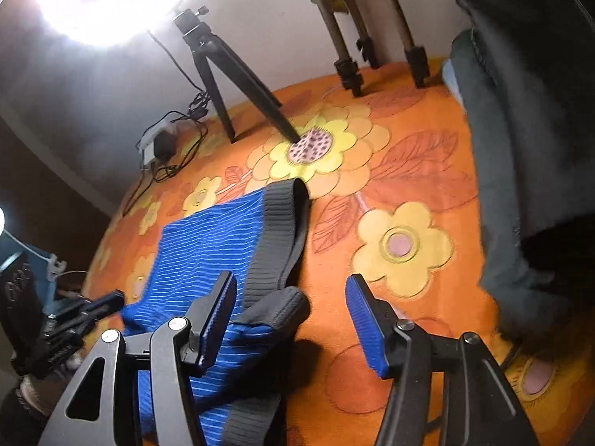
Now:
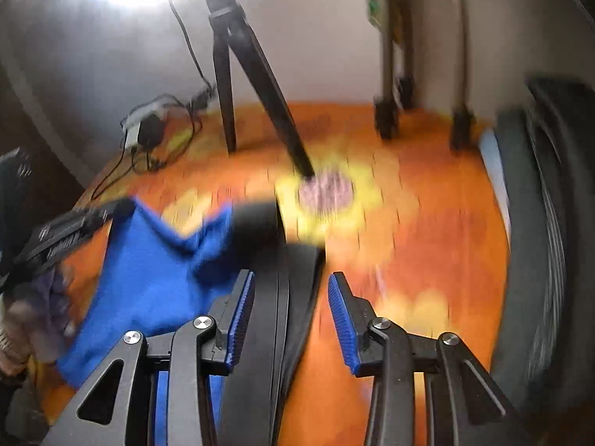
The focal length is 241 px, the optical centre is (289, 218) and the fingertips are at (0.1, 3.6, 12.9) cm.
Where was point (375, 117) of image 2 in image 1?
[341, 77]
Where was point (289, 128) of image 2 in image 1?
[271, 107]
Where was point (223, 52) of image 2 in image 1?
[203, 62]
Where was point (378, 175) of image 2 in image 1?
[352, 122]
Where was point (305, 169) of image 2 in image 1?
[290, 135]
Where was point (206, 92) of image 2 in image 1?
[202, 98]
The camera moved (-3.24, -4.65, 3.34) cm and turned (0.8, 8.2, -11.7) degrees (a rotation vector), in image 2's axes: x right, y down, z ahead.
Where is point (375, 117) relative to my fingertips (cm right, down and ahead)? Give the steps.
Match in image 1: (341, 77)
Lens distortion: large, but it has little effect on this depth
Without the rotation = (341, 77) rotated by (-0.8, -8.2, 11.7) degrees = (332, 95)
Shift in x = 332 - 375 = -43 px
Pixels from centre = 332 - 289 = 43 px
Depth = (focal length * move right - pixels from centre * move ahead) / shift = (241 * (-3.24) - 43 * 3.34) / (-43) = (-780.84 - 143.62) / (-43) = -924.46 / (-43) = 21.5 cm
Right of the camera ≈ 8.6 cm
Down from the camera ≈ -10.1 cm
Offset = (right, down, depth) - fingertips = (8.6, -10.1, 21.5) - (0.1, 3.6, 12.9) = (8.5, -13.7, 8.6) cm
Would the fingertips close on that exact spot? no
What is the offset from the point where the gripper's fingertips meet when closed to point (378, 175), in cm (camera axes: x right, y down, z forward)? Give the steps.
Match in image 1: (352, 122)
Lens distortion: small
Without the rotation = (352, 122) rotated by (-0.8, -8.2, 11.7) degrees = (333, 140)
Shift in x = 333 - 378 = -45 px
Pixels from centre = 333 - 289 = 44 px
Depth = (focal length * move right - pixels from centre * move ahead) / shift = (241 * (-3.24) - 44 * 3.34) / (-45) = (-780.84 - 146.96) / (-45) = -927.8 / (-45) = 20.6 cm
Right of the camera ≈ 8.0 cm
Down from the camera ≈ -3.9 cm
Offset = (right, down, depth) - fingertips = (8.0, -3.9, 20.6) - (0.1, 3.6, 12.9) = (7.9, -7.5, 7.7) cm
Would the fingertips close on that exact spot? no
